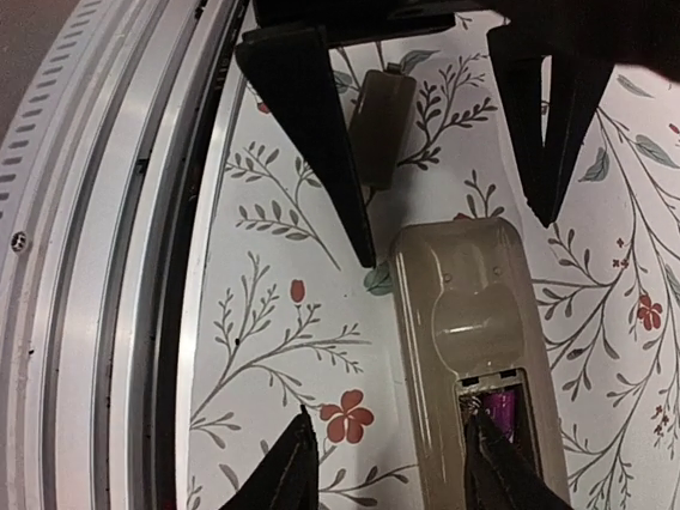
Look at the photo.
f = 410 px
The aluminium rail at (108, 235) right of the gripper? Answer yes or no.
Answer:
no
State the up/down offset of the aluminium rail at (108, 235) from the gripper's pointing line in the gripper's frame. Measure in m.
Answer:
up: 0.018 m
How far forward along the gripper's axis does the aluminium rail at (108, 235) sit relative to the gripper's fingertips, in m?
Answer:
0.071 m
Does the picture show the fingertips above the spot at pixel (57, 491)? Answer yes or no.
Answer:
yes
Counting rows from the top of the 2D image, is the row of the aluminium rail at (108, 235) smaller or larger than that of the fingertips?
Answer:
smaller
